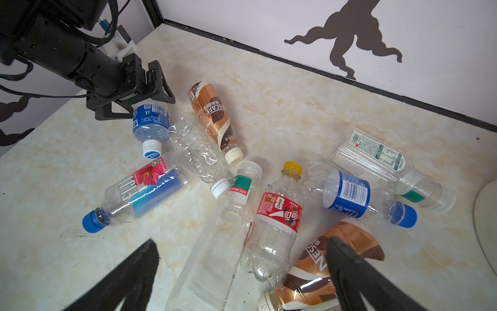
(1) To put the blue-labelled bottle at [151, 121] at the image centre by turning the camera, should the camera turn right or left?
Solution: left
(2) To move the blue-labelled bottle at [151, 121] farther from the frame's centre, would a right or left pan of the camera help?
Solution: right
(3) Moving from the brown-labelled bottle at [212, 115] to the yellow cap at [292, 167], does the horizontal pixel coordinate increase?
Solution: yes
